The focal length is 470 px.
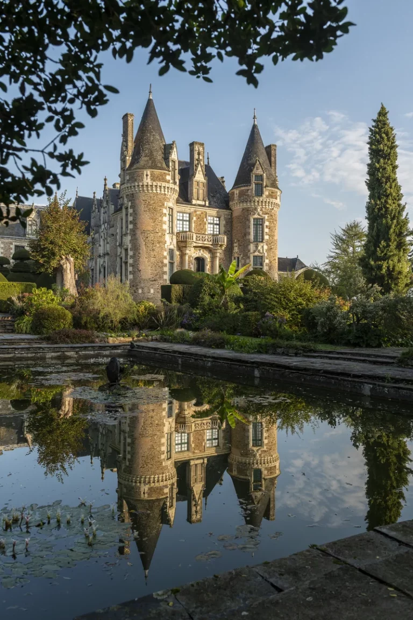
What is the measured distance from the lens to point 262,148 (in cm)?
3644

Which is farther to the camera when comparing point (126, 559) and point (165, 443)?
point (165, 443)

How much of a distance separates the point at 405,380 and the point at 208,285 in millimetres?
14919

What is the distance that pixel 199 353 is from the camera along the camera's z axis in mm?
13195

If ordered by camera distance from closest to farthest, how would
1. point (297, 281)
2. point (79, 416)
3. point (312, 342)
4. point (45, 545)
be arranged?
point (45, 545) → point (79, 416) → point (312, 342) → point (297, 281)

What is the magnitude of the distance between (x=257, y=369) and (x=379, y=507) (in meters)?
7.19

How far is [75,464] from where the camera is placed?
16.2 ft

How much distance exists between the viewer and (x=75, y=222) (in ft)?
83.6

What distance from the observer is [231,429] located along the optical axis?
6.44 meters

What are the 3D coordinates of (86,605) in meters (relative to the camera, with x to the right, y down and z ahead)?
(-0.64, 1.58, 2.51)

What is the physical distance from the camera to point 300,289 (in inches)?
700

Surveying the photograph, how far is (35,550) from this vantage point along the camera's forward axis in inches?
122

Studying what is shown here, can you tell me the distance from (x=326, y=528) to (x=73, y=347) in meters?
13.4

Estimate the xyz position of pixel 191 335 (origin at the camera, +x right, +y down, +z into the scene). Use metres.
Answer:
(-0.59, 0.99, 18.14)

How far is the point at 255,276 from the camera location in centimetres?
2223

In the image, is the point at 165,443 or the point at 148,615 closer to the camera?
the point at 148,615

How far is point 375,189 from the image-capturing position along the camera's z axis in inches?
1115

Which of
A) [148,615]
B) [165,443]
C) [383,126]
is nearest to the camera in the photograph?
[148,615]

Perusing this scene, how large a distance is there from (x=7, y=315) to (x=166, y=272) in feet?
40.6

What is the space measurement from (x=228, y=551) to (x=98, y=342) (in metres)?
15.1

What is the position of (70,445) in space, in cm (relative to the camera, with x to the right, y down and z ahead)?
(-160, 160, 554)

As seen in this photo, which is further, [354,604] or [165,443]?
[165,443]

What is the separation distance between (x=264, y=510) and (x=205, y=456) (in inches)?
60.1
